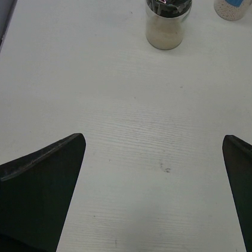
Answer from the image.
How far does the black-capped shaker seen at column 166, row 10 sit to either side of the jaws?
1.0 centimeters to the right
would 10 centimeters of forward travel leave the gripper short of the black-capped shaker seen at column 166, row 10
yes
